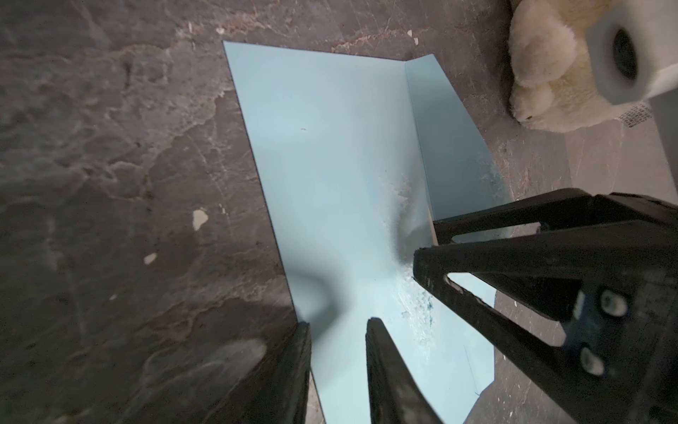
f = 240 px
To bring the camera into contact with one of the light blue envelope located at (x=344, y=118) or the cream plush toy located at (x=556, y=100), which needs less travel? the light blue envelope
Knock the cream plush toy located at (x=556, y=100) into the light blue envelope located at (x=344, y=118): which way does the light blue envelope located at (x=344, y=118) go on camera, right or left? left
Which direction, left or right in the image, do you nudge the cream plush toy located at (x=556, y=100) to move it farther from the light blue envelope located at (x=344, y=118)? right
